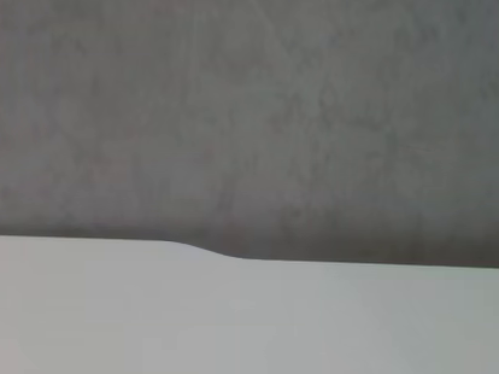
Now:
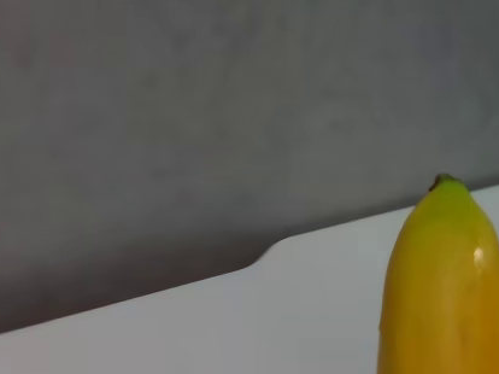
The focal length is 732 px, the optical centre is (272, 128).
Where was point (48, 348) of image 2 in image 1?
[438, 283]
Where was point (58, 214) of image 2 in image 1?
[447, 172]
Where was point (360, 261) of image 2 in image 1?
out of view
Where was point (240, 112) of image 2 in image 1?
out of view
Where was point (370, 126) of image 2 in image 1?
out of view
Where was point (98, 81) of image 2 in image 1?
out of view
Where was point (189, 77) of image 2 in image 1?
out of view
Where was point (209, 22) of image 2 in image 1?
out of view
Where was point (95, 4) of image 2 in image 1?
out of view
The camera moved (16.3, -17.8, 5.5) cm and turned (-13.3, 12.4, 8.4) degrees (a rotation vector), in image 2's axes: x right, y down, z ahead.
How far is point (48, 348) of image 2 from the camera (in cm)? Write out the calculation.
Same point in image 1: (438, 283)
Lens distortion: small
Corrected for the turn = (438, 283) rotated by (13.3, -12.4, -8.4) degrees = (283, 96)
Disparity in y = 96 - 348 = -252 px
Pixels from centre = 96 - 128 = -32 px
Depth = (focal length · move down - pixels from centre · move ahead) / disparity = (732 · (-17.8) - (-32) · 5.5) / (-252) = (-13029.6 - (-176)) / (-252) = -12853.6 / (-252) = 51.0 cm
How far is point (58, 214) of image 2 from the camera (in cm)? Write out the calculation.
Same point in image 1: (447, 172)
Lens distortion: small
Corrected for the turn = (447, 172) rotated by (13.3, -12.4, -8.4) degrees = (279, -13)
Disparity in y = -13 - 214 = -227 px
Pixels from centre = -13 - 128 = -141 px
Depth = (focal length · move down - pixels from centre · move ahead) / disparity = (732 · (-17.8) - (-141) · 5.5) / (-227) = (-13029.6 - (-775.5)) / (-227) = -12254.1 / (-227) = 54.0 cm
